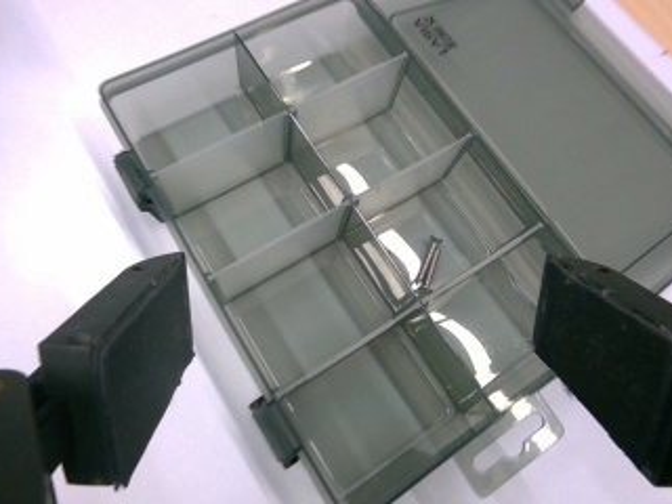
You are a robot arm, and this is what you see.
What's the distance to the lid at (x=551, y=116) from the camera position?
9.9 inches

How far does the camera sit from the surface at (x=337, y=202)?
8.0 inches

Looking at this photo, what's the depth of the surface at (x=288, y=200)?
8.8 inches

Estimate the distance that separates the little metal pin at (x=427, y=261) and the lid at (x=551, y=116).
4.5 inches

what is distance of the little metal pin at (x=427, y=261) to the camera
8.7 inches

